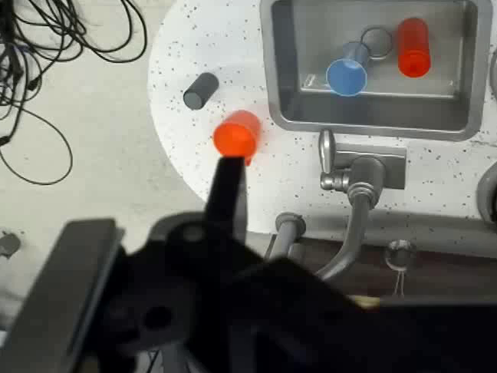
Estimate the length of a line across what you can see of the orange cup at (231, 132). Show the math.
Physical size ≈ 5.4 cm
Edges: (216, 127), (258, 142)
Size in pixels = √((258 − 216)² + (142 − 127)²) = 45 px
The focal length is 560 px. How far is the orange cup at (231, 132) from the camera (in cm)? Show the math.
Depth = focal length × physical size ÷ size in pixels = 560 × 5.4 ÷ 45 = 67.2 cm
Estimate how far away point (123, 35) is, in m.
1.338
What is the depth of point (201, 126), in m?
0.742
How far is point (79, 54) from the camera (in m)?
1.395
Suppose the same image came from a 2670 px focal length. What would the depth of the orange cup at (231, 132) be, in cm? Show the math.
Depth = focal length × physical size ÷ size in pixels = 2670 × 5.4 ÷ 45 = 320.4 cm
